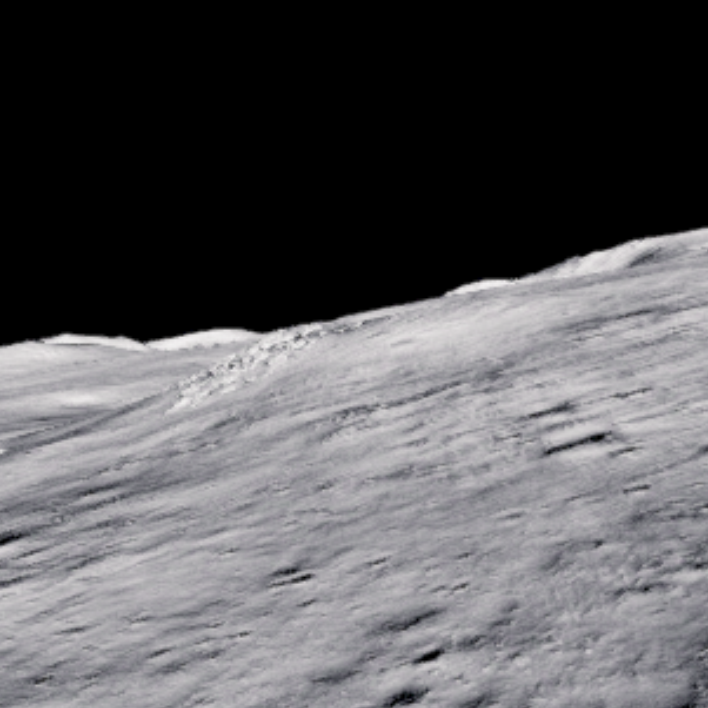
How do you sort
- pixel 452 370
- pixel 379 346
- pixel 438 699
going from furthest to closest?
pixel 379 346 → pixel 452 370 → pixel 438 699

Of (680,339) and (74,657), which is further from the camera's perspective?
(680,339)

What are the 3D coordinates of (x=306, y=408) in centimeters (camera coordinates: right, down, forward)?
(-204, 189, 2987)

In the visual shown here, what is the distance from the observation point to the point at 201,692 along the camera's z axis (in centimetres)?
1158

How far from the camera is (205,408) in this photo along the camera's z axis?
36614 mm

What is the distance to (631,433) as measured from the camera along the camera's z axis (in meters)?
18.1

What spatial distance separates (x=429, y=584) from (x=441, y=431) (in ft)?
29.7

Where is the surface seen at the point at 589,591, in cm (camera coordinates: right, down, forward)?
(314, 316, 1193)

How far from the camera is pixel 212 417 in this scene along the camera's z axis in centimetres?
3313

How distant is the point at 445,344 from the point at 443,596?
21.9 meters

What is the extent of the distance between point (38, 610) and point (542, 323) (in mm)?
24000

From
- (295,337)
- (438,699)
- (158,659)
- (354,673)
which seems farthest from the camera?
(295,337)

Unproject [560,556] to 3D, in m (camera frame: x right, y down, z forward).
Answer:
(3.08, 3.00, 13.18)

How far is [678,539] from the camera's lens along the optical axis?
12819 mm

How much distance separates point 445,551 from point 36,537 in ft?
43.0

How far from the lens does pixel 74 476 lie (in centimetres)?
2918

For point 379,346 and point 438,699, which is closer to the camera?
point 438,699

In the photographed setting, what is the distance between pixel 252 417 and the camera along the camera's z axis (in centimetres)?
3097

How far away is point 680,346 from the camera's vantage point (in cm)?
2497

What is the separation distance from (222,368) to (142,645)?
3114cm

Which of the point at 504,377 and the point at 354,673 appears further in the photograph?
the point at 504,377

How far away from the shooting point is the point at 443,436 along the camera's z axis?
2158 cm

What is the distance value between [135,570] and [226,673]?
5998 millimetres
